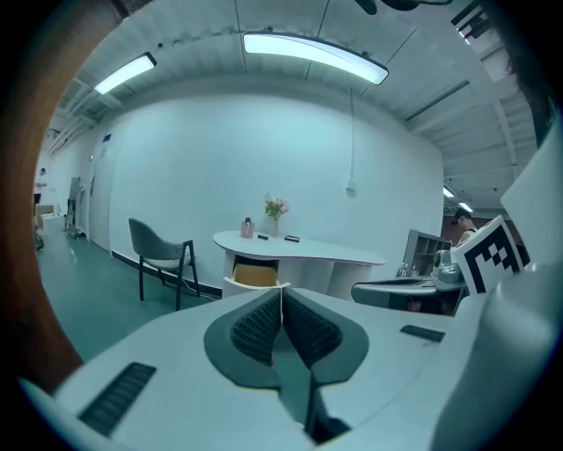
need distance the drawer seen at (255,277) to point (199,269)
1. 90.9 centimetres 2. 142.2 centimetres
1
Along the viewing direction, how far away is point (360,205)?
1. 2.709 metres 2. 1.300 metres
2
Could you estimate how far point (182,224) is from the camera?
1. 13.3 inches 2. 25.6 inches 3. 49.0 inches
3
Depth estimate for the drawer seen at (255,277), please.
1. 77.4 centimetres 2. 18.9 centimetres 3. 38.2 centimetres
1
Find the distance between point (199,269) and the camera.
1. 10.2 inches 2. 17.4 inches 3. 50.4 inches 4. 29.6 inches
3
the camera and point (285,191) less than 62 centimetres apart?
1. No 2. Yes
1
